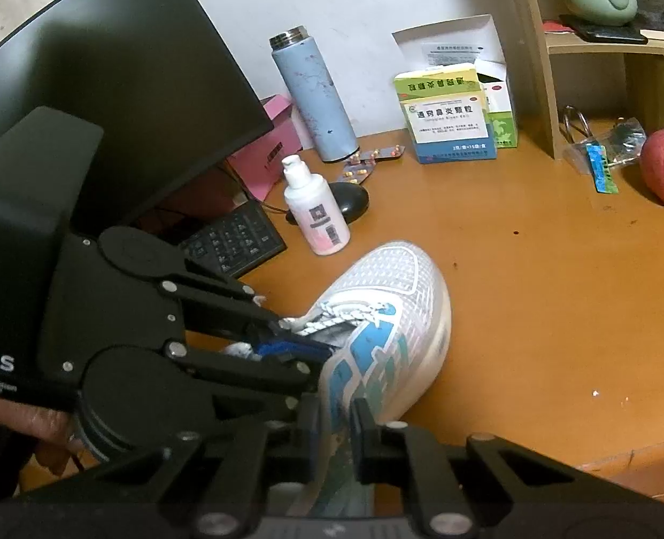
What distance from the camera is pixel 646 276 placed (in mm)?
251

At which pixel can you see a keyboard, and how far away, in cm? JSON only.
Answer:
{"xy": [233, 244], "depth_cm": 48.7}

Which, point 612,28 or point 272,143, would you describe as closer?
point 612,28

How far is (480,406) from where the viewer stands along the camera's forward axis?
0.786 ft

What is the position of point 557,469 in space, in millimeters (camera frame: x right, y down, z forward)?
(47, 40, 65)

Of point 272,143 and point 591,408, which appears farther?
point 272,143

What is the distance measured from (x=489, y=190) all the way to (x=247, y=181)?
34.4cm

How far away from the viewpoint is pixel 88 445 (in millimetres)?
98

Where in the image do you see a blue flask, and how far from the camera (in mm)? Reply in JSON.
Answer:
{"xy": [316, 94], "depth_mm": 539}

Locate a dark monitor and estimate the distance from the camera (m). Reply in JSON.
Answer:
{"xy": [94, 94], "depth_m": 0.386}

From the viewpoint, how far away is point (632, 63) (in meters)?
0.359

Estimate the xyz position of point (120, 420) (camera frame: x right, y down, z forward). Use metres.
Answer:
(-0.063, 0.043, 0.101)

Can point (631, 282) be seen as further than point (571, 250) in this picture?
No

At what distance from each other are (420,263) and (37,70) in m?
0.497

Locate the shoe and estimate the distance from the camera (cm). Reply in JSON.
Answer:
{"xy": [388, 282], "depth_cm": 27.1}

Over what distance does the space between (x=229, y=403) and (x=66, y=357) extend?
0.062 meters

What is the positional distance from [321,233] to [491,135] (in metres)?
0.236

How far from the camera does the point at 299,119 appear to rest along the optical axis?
0.693 meters

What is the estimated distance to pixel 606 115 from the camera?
0.445 metres

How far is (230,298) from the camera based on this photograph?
0.202 meters

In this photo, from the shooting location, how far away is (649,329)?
8.65 inches

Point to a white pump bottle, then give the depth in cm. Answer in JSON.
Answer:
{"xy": [316, 217], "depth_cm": 39.8}
